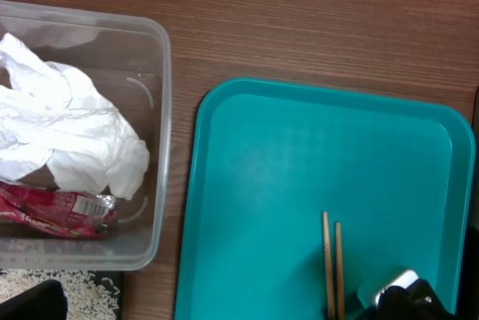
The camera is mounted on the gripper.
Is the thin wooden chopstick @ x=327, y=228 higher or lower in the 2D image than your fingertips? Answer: In the 2D image, the thin wooden chopstick @ x=327, y=228 appears higher than the fingertips.
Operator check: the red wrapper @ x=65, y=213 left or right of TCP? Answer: Should be left.
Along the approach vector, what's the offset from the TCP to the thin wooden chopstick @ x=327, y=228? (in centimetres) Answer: 22.4 centimetres or so.
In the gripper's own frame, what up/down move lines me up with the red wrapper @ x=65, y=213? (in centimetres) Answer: Go 8.9 centimetres down.
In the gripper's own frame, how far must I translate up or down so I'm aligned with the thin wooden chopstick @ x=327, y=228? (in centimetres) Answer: Shift 12.7 centimetres down.
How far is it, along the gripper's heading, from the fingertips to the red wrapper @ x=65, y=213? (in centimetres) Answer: Still 19.2 centimetres.
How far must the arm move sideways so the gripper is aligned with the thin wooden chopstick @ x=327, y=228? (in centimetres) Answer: Probably 11.1 centimetres to the right.
